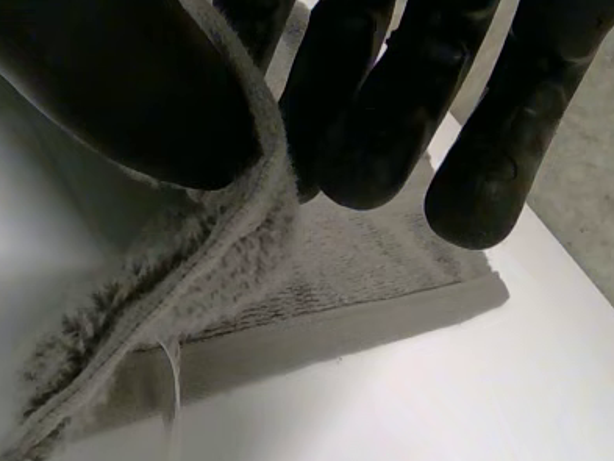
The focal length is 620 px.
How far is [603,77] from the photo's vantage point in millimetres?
609

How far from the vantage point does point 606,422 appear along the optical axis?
41.6 centimetres

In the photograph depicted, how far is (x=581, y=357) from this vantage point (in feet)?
1.522

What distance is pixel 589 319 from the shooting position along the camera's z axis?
537mm

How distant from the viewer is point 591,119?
0.617 meters

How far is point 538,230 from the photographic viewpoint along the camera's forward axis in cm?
61.4

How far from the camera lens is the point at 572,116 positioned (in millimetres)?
626

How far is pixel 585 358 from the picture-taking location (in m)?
0.467

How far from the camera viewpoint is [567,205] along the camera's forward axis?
0.633m
